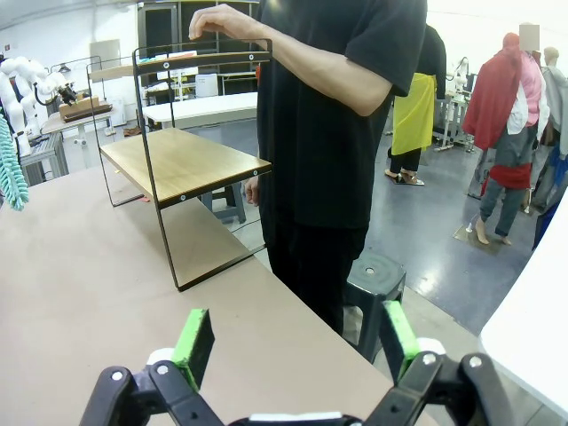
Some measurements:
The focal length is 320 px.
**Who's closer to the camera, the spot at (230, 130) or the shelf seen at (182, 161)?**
the shelf seen at (182, 161)

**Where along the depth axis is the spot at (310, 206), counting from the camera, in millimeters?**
about 642 mm

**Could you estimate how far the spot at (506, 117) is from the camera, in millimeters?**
about 1640 mm

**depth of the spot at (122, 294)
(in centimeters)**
about 47.5 cm

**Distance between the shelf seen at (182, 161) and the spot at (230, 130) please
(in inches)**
about 165.0 in

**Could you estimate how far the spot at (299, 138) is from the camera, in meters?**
about 0.594 m

